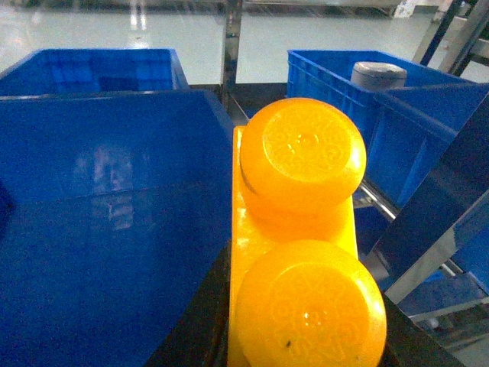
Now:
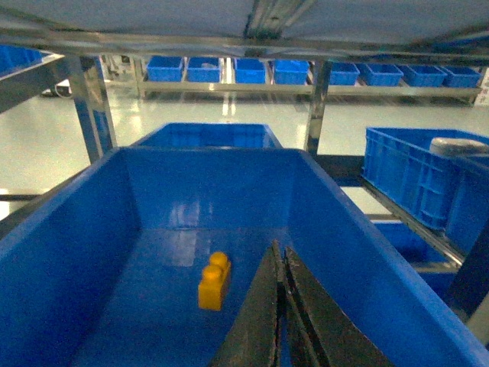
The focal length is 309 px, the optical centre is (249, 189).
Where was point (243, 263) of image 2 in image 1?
[150, 233]
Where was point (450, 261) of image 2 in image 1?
[365, 196]
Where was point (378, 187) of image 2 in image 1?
hidden
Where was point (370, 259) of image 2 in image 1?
hidden
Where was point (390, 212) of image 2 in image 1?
hidden
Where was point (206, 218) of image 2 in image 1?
[102, 180]
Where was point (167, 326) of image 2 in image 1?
[57, 333]
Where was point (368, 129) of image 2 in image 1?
[290, 53]
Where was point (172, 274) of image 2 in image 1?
[61, 261]
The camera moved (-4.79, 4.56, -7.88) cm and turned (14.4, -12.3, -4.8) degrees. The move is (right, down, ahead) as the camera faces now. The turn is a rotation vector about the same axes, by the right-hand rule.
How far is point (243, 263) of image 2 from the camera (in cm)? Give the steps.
Match in image 1: (150, 233)
Lens distortion: small
Without the rotation = (150, 233) rotated by (-14.4, 12.3, 4.8) degrees = (209, 307)
Parallax in y = 307 - 263 = 44 px
Pixels from centre = 307 - 189 = 118 px
Depth = (focal length * move down - pixels from centre * move ahead) / parallax = (309 * 4.56 - 118 * (-7.88)) / 44 = (1409.04 - (-929.84)) / 44 = 2338.88 / 44 = 53.2 cm
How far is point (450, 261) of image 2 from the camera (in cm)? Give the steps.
Match in image 1: (365, 196)
Lens distortion: small
Without the rotation = (365, 196) rotated by (-14.4, 12.3, 4.8) degrees = (452, 296)
Parallax in y = 296 - 261 = 35 px
Pixels from centre = 296 - 189 = 107 px
Depth = (focal length * move down - pixels from centre * move ahead) / parallax = (309 * 4.56 - 107 * (-7.88)) / 35 = (1409.04 - (-843.16)) / 35 = 2252.2 / 35 = 64.3 cm
